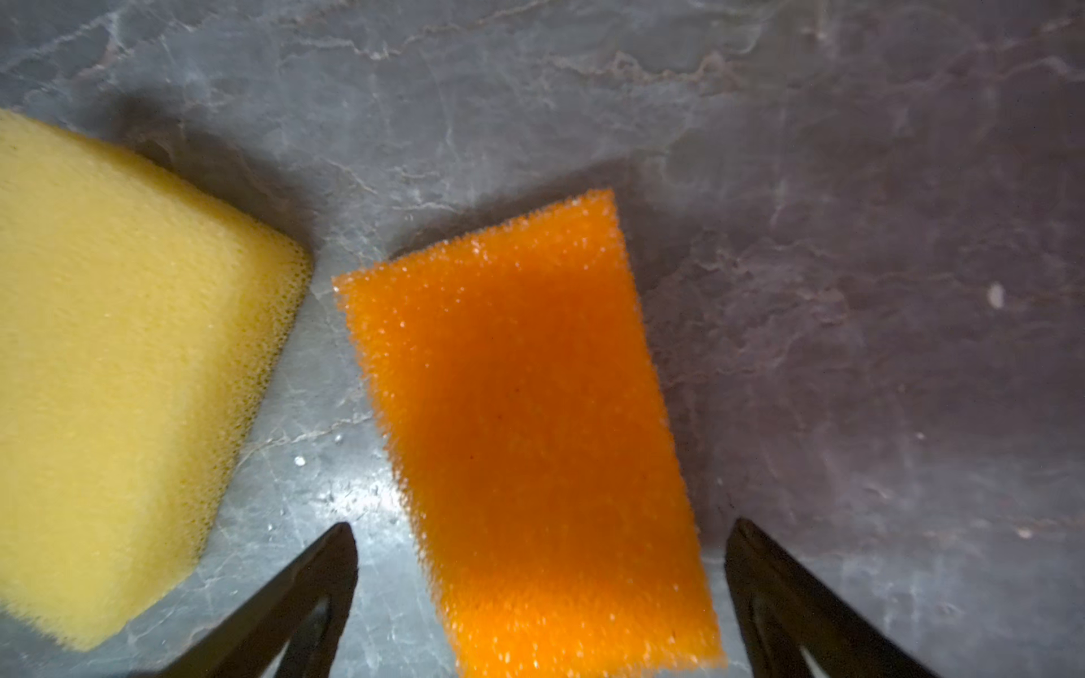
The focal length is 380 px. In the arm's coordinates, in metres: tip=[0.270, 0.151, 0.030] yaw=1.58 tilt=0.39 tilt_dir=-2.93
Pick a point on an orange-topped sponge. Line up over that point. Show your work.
Orange-topped sponge: pixel (522, 421)
Spot straight below the gripper: (539, 536)
Offset right in the picture ≈ -0.005 m
Offset up in the picture ≈ 0.029 m
Picture right, in the arm's axes = (cos(yaw), sin(yaw)) = (cos(1.58), sin(1.58)) = (-0.009, 1.000)
Picture up, in the arm's axes = (-sin(yaw), cos(yaw)) = (-1.000, -0.009)
Move = offset right × picture right + offset up × picture up = -0.005 × (-0.009, 1.000) + 0.029 × (-1.000, -0.009) = (-0.029, -0.005) m
New position = tip + move = (0.270, 0.151) + (-0.029, -0.005) = (0.241, 0.146) m
Length of the move = √((-0.029)² + (-0.005)²) = 0.029 m
Already lined up (within 0.02 m)? 0.029 ≥ 0.02, so no
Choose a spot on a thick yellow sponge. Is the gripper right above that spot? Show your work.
Thick yellow sponge: pixel (128, 364)
Spot straight below the gripper: (539, 536)
Offset right in the picture ≈ -0.097 m
Offset up in the picture ≈ 0.043 m
Picture right, in the arm's axes = (cos(yaw), sin(yaw)) = (cos(1.58), sin(1.58)) = (-0.009, 1.000)
Picture up, in the arm's axes = (-sin(yaw), cos(yaw)) = (-1.000, -0.009)
Move = offset right × picture right + offset up × picture up = -0.097 × (-0.009, 1.000) + 0.043 × (-1.000, -0.009) = (-0.042, -0.097) m
New position = tip + move = (0.270, 0.151) + (-0.042, -0.097) = (0.228, 0.054) m
Length of the move = √((-0.042)² + (-0.097)²) = 0.106 m
Lined up (within 0.02 m)? 0.106 ≥ 0.02, so no
